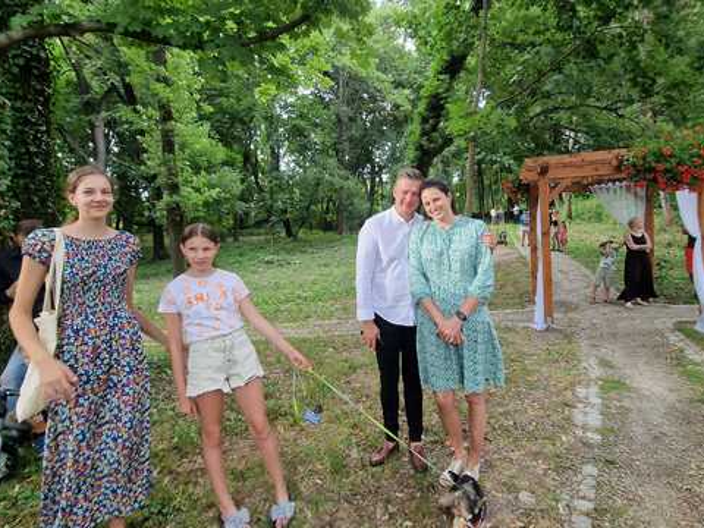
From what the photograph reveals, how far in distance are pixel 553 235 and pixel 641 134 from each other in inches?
434

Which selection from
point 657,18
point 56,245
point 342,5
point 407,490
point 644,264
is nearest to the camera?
point 56,245

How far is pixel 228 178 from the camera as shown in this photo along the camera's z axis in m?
19.7

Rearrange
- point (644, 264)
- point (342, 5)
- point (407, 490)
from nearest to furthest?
point (407, 490), point (342, 5), point (644, 264)

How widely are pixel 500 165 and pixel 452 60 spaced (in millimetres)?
10682

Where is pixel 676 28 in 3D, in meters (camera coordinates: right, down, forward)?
(5.17, -3.75, 6.65)

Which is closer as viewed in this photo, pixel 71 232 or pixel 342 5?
pixel 71 232

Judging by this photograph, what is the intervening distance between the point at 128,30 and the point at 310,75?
14.2 feet

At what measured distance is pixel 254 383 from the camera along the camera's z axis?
283cm

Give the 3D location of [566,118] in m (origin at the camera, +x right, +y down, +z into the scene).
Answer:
(4.75, -3.22, 9.41)

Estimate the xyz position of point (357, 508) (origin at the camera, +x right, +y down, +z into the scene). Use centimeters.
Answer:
(4, 169, 307)

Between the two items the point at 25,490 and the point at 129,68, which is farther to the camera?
the point at 129,68

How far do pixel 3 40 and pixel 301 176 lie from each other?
25.1m

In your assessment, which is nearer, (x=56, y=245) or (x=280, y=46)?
(x=56, y=245)

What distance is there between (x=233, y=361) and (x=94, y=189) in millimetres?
1217

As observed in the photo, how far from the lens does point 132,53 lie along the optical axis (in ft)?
21.0

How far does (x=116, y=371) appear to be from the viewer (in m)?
2.48

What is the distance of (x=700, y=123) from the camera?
6844 millimetres

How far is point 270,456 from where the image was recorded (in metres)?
2.89

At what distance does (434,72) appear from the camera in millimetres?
8973

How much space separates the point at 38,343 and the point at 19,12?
10.6ft

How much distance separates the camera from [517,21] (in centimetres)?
729

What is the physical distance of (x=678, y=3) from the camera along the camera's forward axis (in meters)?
6.62
